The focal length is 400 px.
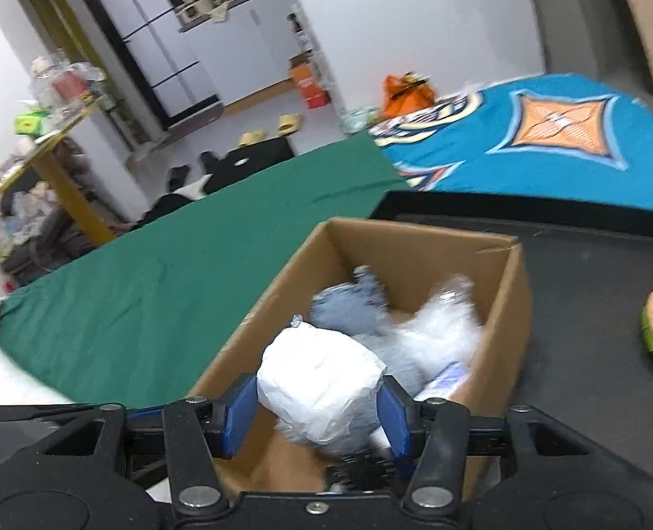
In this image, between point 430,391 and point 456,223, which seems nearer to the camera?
point 430,391

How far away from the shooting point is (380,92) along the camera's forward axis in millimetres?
1448

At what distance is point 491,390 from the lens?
0.192 m

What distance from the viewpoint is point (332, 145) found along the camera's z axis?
0.640 metres

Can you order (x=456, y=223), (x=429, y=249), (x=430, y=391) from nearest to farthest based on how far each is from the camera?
(x=430, y=391) < (x=429, y=249) < (x=456, y=223)

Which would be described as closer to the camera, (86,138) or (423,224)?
(423,224)

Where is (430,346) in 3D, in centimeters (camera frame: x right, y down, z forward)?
(6.6, 5.1, 24.0)

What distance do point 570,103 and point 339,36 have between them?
1.082 meters

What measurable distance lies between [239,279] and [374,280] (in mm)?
223

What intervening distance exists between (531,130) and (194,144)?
2.445m

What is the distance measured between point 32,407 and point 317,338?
178 mm

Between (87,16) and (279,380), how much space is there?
3.600 metres

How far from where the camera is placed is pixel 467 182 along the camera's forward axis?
444mm

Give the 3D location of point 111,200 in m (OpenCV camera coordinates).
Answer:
(-0.999, -0.312, 1.644)

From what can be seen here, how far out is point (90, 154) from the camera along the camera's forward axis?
1527mm

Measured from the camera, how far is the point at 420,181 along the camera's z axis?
48.2 centimetres

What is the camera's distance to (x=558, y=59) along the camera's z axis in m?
1.251

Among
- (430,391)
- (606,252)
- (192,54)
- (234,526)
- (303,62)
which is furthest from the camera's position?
(192,54)

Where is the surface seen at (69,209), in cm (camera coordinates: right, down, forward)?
(-83.0, -19.1, 108.4)

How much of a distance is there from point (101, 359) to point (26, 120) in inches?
35.03

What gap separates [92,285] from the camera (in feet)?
2.134

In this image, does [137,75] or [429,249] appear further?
[137,75]

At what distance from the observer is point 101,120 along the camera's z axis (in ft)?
8.400
